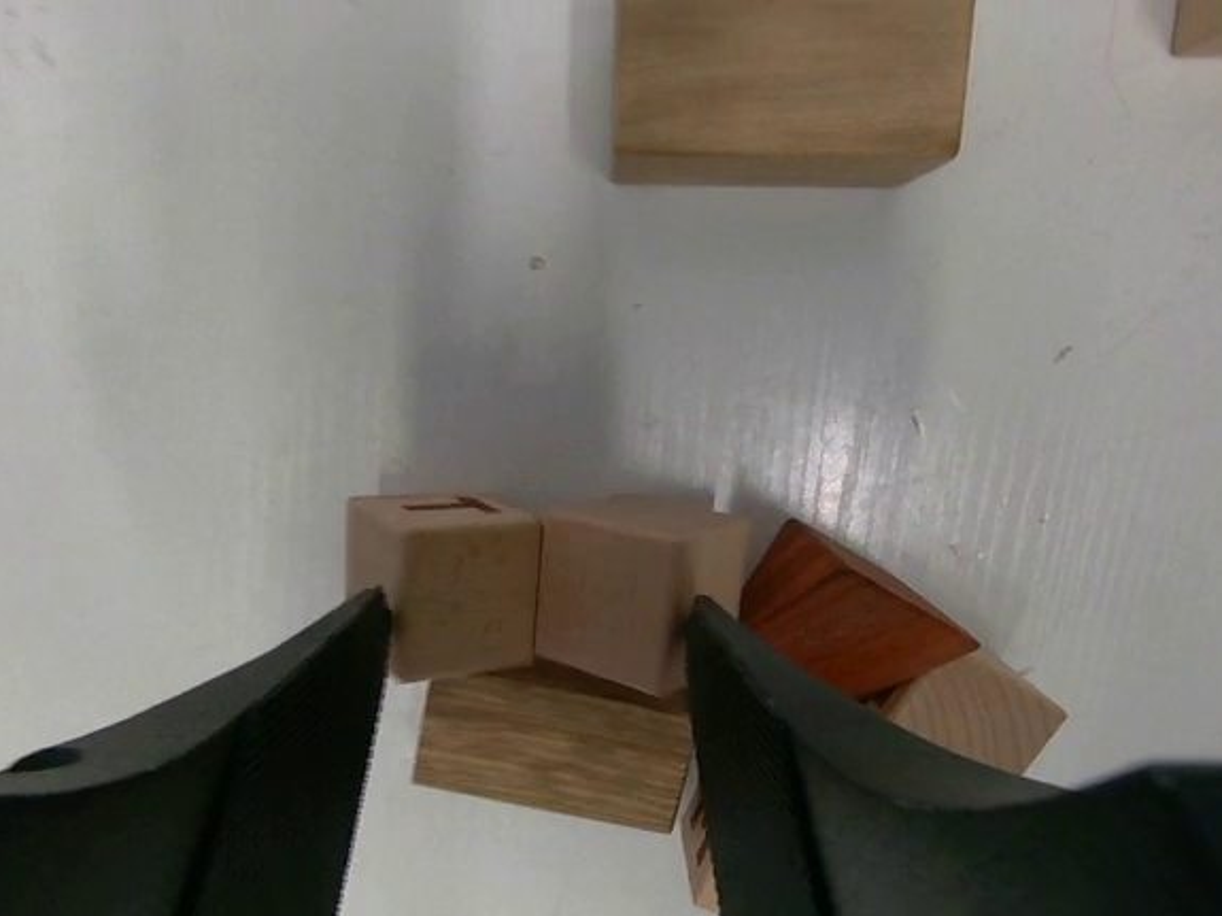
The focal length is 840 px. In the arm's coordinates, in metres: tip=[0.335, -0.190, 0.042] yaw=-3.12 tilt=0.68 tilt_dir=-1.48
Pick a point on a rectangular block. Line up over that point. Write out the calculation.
Rectangular block: pixel (742, 92)
Spot straight below the gripper: (536, 602)
Error right in the image ≈ 0.035 m
Error up in the image ≈ 0.089 m
Image right, in the arm's axes = (cos(yaw), sin(yaw)) = (cos(-3.12), sin(-3.12)) = (-1.000, -0.022)
Image up, in the arm's axes = (-sin(yaw), cos(yaw)) = (0.022, -1.000)
Move = error right * image right + error up * image up = 0.035 * (-1.000, -0.022) + 0.089 * (0.022, -1.000) = (-0.033, -0.090) m
New position = tip + move = (0.335, -0.190) + (-0.033, -0.090) = (0.302, -0.280) m
Length of the move = sqrt((-0.033)^2 + (-0.090)^2) = 0.096 m
Lined up before moving (within 0.02 m)? 0.096 >= 0.02, so no
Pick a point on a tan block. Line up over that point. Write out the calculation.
Tan block: pixel (453, 562)
Spot straight below the gripper: (536, 602)
Error right in the image ≈ -0.014 m
Error up in the image ≈ 0.009 m
Image right, in the arm's axes = (cos(yaw), sin(yaw)) = (cos(-3.12), sin(-3.12)) = (-1.000, -0.022)
Image up, in the arm's axes = (-sin(yaw), cos(yaw)) = (0.022, -1.000)
Move = error right * image right + error up * image up = -0.014 * (-1.000, -0.022) + 0.009 * (0.022, -1.000) = (0.014, -0.009) m
New position = tip + move = (0.335, -0.190) + (0.014, -0.009) = (0.349, -0.199) m
Length of the move = sqrt(0.014^2 + (-0.009)^2) = 0.017 m
Lined up before moving (within 0.02 m)? 0.017 < 0.02, so yes
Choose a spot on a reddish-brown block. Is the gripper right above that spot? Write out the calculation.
Reddish-brown block: pixel (827, 608)
Spot straight below the gripper: (536, 602)
Error right in the image ≈ 0.055 m
Error up in the image ≈ -0.001 m
Image right, in the arm's axes = (cos(yaw), sin(yaw)) = (cos(-3.12), sin(-3.12)) = (-1.000, -0.022)
Image up, in the arm's axes = (-sin(yaw), cos(yaw)) = (0.022, -1.000)
Move = error right * image right + error up * image up = 0.055 * (-1.000, -0.022) + (-0.001) * (0.022, -1.000) = (-0.055, 0.000) m
New position = tip + move = (0.335, -0.190) + (-0.055, 0.000) = (0.280, -0.190) m
Length of the move = sqrt((-0.055)^2 + 0.000^2) = 0.055 m
Lined up (within 0.02 m)? 0.055 >= 0.02, so no
